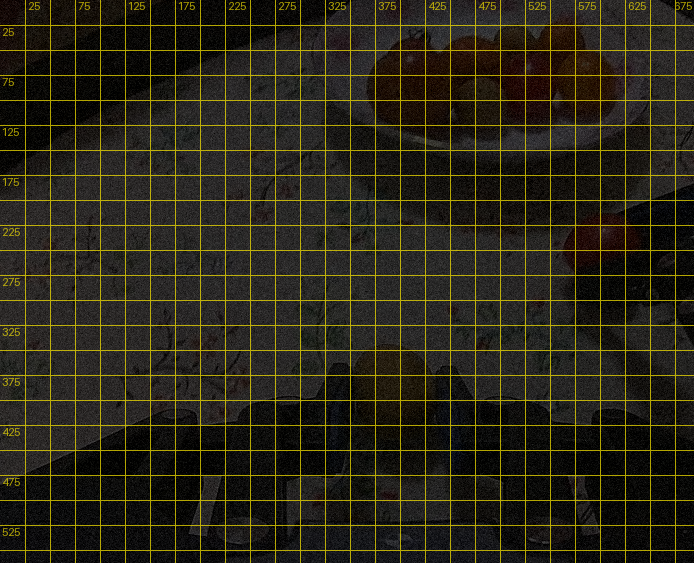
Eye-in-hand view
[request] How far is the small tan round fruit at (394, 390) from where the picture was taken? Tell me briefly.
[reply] Close to 5.5 in.
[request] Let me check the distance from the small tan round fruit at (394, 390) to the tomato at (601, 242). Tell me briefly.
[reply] roughly 3.8 in
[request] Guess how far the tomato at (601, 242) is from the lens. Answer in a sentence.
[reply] I'd estimate 6.7 in.
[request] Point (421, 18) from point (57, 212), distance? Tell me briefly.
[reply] Just about 9.9 in.
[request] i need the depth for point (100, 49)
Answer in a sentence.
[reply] Its depth is about 10.9 in.
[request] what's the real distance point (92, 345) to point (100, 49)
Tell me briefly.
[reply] Just about 7.7 in.
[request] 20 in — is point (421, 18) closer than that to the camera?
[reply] Yes.
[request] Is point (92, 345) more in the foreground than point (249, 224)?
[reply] Yes.
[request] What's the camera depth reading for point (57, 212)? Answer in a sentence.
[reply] It's 9.9 in away.
